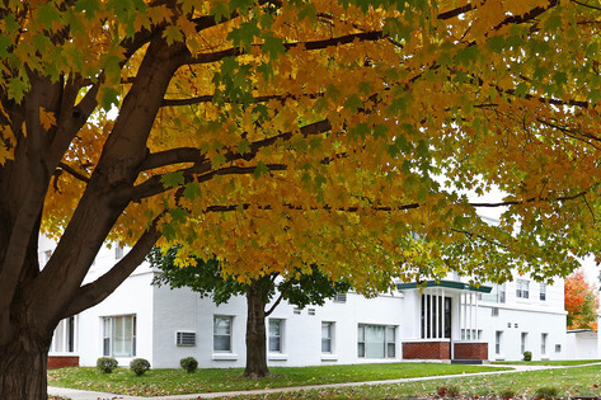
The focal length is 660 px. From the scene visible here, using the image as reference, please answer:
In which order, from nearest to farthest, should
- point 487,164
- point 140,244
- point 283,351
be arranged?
point 140,244 < point 487,164 < point 283,351

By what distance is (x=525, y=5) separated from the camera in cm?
489

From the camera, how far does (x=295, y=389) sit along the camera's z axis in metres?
17.7

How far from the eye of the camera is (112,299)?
1108 inches

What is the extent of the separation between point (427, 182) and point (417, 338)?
90.4 feet

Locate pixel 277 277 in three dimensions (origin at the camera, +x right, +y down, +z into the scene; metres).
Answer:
(-0.74, 2.66, 22.96)

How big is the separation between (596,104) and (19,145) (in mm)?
6136

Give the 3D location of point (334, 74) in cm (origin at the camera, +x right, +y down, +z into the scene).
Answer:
(33, -114, 623)

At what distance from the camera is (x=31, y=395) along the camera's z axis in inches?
274

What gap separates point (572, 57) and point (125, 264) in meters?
5.15

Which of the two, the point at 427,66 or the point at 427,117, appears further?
the point at 427,117

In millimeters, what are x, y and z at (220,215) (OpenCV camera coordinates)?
(-1014, 212, 8952)

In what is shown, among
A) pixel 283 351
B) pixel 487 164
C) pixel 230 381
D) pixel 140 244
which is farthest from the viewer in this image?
pixel 283 351

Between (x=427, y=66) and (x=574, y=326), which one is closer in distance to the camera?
(x=427, y=66)

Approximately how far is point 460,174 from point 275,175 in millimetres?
4071

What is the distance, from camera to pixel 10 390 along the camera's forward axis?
6833 mm

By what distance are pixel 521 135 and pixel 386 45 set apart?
9.46 feet

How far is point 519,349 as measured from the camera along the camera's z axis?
131ft

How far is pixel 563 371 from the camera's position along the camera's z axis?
2397 centimetres

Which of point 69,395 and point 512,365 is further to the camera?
point 512,365

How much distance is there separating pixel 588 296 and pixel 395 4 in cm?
6159

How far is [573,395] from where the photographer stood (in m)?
13.6

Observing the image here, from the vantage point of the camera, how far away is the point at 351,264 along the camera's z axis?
11.4m
